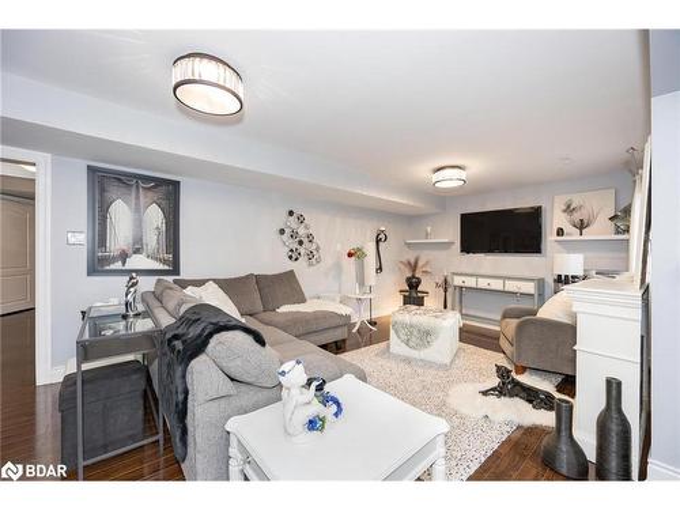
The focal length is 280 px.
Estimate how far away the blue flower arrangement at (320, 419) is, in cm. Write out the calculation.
Endpoints: (329, 391), (314, 432)
True size: about 17.6 cm
Apparent size = sqrt((329 - 314)^2 + (432 - 391)^2) = 44 px
Distance from the camera = focal length * true size / apparent size = 280 * 17.6 / 44 = 112.0 cm
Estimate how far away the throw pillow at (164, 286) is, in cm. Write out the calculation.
Endpoints: (155, 296), (178, 286)
True size: about 24.8 cm
Apparent size = sqrt((178 - 155)^2 + (296 - 286)^2) = 25 px
Distance from the camera = focal length * true size / apparent size = 280 * 24.8 / 25 = 277.8 cm
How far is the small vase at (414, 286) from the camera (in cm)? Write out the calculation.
Endpoints: (413, 274), (413, 295)
True size: about 38.8 cm
Apparent size = 295 - 274 = 21 px
Distance from the camera = focal length * true size / apparent size = 280 * 38.8 / 21 = 517.3 cm
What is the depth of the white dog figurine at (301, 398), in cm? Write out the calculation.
Endpoints: (287, 361), (307, 433)
True size: about 28.2 cm
Apparent size = sqrt((307 - 287)^2 + (433 - 361)^2) = 75 px
Distance from the camera = focal length * true size / apparent size = 280 * 28.2 / 75 = 105.3 cm
